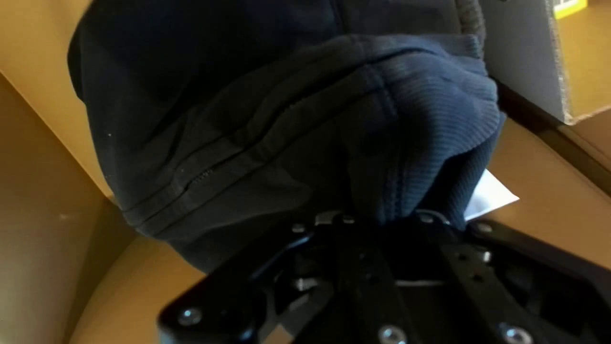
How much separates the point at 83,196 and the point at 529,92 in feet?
1.966

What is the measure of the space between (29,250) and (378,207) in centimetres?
47.3

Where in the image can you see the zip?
(205,175)

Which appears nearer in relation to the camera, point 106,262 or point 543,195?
point 543,195

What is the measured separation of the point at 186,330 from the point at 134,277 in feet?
1.332

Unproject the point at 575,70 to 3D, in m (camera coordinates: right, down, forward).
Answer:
(0.245, -0.093, 0.320)

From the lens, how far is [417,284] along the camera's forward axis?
0.320ft

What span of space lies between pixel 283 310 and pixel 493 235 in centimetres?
7.4

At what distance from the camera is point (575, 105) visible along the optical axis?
0.289 metres

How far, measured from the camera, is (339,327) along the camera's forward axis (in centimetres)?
8.1

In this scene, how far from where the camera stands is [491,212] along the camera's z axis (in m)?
0.286

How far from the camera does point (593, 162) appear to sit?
0.293 metres

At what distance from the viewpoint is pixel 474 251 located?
0.101 meters

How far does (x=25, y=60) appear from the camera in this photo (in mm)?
485

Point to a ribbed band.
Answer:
(439, 101)

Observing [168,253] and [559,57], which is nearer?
[559,57]

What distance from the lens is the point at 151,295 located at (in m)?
0.390

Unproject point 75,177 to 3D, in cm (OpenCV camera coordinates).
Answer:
(-35.7, 0.7, 53.9)
